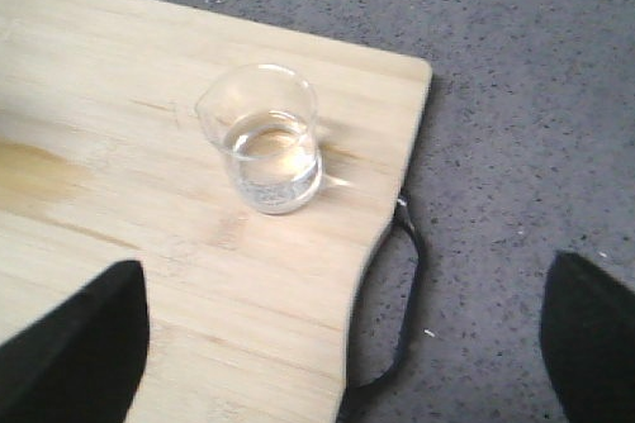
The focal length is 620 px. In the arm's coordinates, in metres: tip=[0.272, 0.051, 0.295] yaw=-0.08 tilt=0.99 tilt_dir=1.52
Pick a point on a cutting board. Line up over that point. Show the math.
Cutting board: pixel (84, 167)
Spot straight below the gripper: below the picture
Offset right in the picture ≈ -0.141 m
Offset up in the picture ≈ 0.129 m
Picture right, in the arm's axes = (cos(yaw), sin(yaw)) = (cos(-0.08), sin(-0.08)) = (0.997, -0.080)
Picture up, in the arm's axes = (-sin(yaw), cos(yaw)) = (0.080, 0.997)
Move = offset right × picture right + offset up × picture up = -0.141 × (0.997, -0.080) + 0.129 × (0.080, 0.997) = (-0.130, 0.140) m
New position = tip + move = (0.272, 0.051) + (-0.130, 0.140) = (0.142, 0.191) m
Distance to move = √((-0.130)² + 0.140²) = 0.191 m
Already lined up (within 0.02 m)? 0.191 ≥ 0.02, so no
